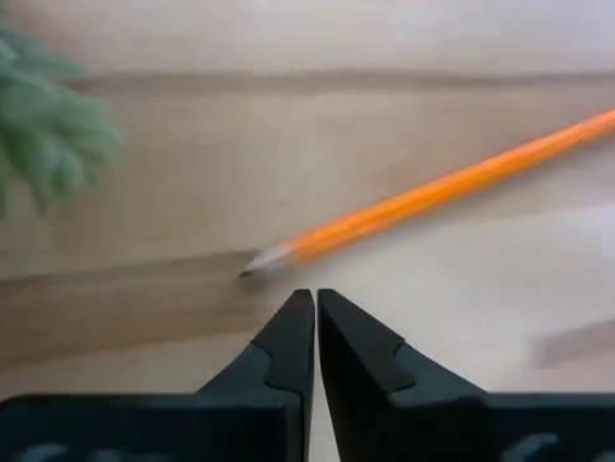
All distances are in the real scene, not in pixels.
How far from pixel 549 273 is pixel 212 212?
0.12 meters

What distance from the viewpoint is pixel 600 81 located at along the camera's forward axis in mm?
167

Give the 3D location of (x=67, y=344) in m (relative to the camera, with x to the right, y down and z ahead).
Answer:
(-0.062, 0.029, 0.102)

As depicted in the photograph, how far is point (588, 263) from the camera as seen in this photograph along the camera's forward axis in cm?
16.4

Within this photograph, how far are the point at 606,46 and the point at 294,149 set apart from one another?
136 millimetres

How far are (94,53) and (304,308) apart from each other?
8.6 centimetres

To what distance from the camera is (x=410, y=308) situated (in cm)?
13.7

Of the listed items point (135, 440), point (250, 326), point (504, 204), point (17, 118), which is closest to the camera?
point (135, 440)

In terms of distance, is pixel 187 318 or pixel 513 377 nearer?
pixel 187 318

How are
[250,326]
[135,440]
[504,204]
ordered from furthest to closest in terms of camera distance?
1. [504,204]
2. [250,326]
3. [135,440]

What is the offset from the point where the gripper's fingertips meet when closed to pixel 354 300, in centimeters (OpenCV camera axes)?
(1.2, 0.2, 2.0)

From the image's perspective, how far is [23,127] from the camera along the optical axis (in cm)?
9.7

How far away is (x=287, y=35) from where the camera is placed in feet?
0.41

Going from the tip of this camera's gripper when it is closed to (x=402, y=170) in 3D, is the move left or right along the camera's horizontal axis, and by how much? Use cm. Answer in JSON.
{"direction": "right", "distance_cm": 2.8}

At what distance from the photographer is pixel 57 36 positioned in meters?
0.10

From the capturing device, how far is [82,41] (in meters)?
0.10

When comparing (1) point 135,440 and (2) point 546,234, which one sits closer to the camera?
(1) point 135,440

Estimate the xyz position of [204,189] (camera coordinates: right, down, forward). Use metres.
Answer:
(-0.029, -0.012, 0.115)

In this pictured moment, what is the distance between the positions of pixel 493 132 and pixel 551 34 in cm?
4.7

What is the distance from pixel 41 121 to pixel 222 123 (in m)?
0.05

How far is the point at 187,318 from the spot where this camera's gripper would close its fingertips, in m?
0.04

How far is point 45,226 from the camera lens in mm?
101

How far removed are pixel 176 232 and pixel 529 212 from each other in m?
0.12

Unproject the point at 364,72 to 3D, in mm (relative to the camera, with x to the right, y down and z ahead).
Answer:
(18, -50, 133)

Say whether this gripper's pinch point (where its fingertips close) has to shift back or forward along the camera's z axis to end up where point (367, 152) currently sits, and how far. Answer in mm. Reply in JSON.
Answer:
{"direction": "forward", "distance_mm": 23}

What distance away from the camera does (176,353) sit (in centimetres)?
11.2

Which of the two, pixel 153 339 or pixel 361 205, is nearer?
pixel 153 339
